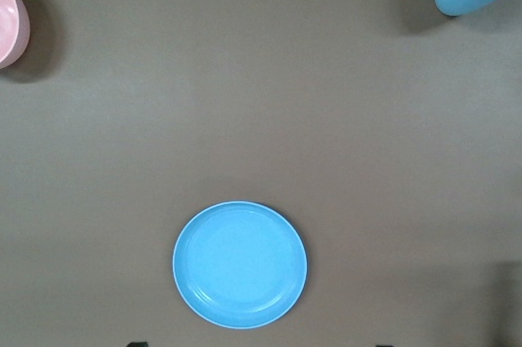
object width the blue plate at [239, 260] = 20cm
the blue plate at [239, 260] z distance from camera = 58cm
